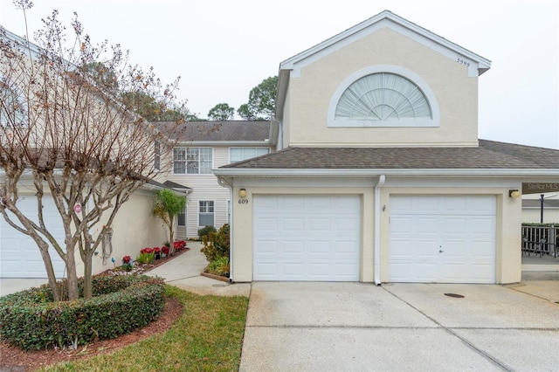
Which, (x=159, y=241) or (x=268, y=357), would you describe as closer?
(x=268, y=357)

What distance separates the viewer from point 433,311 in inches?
214

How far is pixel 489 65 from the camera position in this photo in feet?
28.2

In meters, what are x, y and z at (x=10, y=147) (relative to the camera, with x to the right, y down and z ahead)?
(-3.86, -0.56, 4.14)

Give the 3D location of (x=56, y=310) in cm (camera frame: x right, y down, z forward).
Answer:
(-299, 167, 388)

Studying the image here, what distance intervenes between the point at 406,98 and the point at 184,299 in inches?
325

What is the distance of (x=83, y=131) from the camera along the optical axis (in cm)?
488

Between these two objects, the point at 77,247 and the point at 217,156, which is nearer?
the point at 77,247

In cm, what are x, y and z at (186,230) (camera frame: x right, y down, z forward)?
(-516, 249, 1602)

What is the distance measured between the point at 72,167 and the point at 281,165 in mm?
4247

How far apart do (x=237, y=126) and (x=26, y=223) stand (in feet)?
50.3

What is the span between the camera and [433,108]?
8711mm

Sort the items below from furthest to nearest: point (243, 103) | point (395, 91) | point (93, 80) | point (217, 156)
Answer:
point (243, 103) > point (217, 156) > point (395, 91) > point (93, 80)

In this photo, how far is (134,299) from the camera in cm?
438

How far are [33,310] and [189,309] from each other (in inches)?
88.3

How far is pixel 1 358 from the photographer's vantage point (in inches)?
147

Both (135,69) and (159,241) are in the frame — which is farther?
(159,241)

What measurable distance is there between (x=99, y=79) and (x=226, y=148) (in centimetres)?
1099

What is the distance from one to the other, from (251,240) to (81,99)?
4.63 m

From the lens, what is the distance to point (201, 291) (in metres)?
6.62

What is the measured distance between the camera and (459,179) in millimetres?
7250

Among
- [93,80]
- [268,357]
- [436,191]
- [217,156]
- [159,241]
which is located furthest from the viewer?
[217,156]

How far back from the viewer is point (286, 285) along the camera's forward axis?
7.09 m
